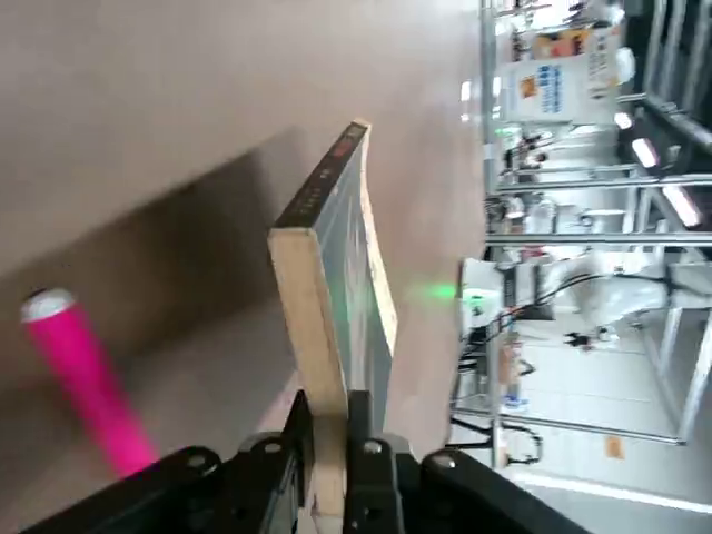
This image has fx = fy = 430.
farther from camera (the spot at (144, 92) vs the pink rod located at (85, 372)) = spot at (144, 92)
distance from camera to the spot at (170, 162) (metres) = 0.22
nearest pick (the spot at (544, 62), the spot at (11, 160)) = spot at (11, 160)
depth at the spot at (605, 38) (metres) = 1.19
